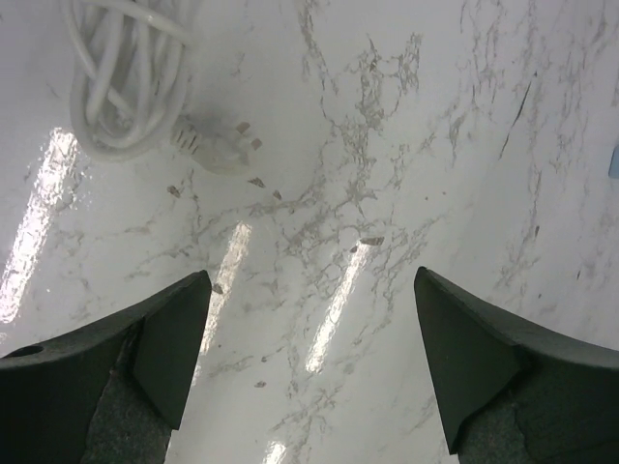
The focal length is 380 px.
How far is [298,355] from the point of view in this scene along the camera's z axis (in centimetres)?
35.5

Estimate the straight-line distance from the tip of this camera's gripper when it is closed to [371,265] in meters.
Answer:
0.22

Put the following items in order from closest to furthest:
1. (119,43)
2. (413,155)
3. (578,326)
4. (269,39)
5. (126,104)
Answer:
(119,43), (126,104), (269,39), (413,155), (578,326)

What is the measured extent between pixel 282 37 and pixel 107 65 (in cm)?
12.7

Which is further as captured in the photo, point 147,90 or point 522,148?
point 522,148

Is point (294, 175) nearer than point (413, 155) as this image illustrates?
Yes

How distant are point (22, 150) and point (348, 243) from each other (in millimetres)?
249

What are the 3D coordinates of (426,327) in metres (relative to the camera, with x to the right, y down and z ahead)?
(0.040, 0.034, 0.137)

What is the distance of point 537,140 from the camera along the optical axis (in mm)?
424

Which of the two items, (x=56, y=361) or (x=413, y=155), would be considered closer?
(x=56, y=361)

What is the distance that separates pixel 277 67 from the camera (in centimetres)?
28.5

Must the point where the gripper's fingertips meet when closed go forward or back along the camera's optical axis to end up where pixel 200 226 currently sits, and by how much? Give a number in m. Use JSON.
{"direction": "forward", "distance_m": 0.140}

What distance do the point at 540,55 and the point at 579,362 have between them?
1.436 ft

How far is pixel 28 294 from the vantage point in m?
0.25

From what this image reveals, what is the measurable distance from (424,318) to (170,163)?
0.21 meters

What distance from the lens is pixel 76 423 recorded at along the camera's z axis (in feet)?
0.22

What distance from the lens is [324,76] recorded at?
302mm

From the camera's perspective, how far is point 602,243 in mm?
529

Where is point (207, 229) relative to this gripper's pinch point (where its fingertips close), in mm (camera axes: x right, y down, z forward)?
(-81, -22, 142)

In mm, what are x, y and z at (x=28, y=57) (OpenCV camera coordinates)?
(-170, -105, 223)

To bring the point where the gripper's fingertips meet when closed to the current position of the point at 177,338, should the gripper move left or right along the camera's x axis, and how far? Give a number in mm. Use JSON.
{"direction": "left", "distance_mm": 40}

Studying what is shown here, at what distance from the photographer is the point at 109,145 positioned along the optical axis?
243 mm

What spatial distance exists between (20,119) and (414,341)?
1.286 ft

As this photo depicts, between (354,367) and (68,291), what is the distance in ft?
0.87

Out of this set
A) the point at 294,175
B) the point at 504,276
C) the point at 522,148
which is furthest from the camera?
the point at 504,276

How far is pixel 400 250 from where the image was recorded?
0.38 meters

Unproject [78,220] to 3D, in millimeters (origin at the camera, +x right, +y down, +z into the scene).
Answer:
(-159, -9, 254)
